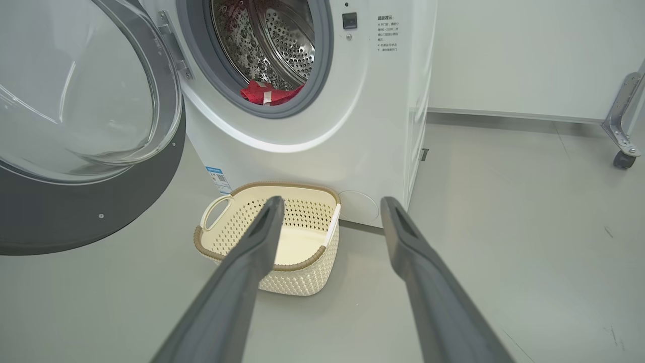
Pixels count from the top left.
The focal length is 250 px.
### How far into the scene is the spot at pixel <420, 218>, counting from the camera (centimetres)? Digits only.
64.3

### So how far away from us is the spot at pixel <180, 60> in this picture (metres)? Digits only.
0.508

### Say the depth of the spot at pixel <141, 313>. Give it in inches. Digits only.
21.0

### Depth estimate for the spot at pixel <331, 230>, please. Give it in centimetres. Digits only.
44.4

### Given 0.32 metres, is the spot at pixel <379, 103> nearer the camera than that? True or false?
false

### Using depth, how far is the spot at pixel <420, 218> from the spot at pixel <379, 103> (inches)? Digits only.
13.8

